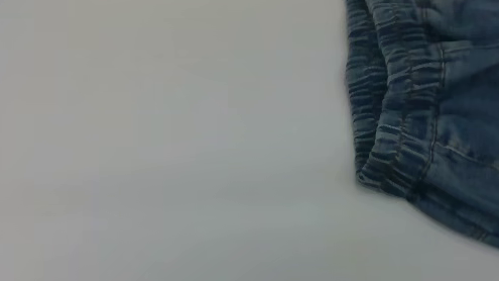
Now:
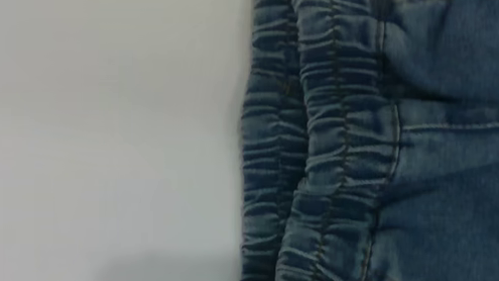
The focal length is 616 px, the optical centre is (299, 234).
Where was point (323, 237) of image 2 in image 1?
[403, 120]
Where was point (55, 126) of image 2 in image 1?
[244, 112]
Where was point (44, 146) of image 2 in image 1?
[239, 121]
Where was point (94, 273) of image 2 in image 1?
[273, 183]
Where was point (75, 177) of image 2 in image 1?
[257, 134]
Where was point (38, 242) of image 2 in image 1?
[241, 168]
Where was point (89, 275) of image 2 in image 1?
[271, 184]
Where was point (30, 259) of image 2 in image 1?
[238, 177]
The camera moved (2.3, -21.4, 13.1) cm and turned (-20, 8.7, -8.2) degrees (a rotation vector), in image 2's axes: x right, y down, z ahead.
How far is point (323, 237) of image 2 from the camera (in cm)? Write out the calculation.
Match in image 1: (403, 120)
Lens distortion: small
With the camera's turn undone = (403, 120) rotated by (20, -8.7, 8.2) degrees = (349, -112)
Disparity in y = -112 - 237 = -349 px
Pixels from centre = -112 - 234 = -346 px
Depth = (focal length * move down - pixels from centre * move ahead) / disparity = (616 * (-21.4) - (-346) * 13.1) / (-349) = (-13182.4 - (-4532.6)) / (-349) = -8649.8 / (-349) = 24.8 cm
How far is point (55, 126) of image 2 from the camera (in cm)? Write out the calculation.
Match in image 1: (244, 112)
Lens distortion: small
With the camera's turn undone = (244, 112) rotated by (20, -8.7, 8.2) degrees = (170, -162)
Disparity in y = -162 - 126 = -288 px
Pixels from centre = -162 - 234 = -396 px
Depth = (focal length * move down - pixels from centre * move ahead) / disparity = (616 * (-21.4) - (-396) * 13.1) / (-288) = (-13182.4 - (-5187.6)) / (-288) = -7994.8 / (-288) = 27.8 cm
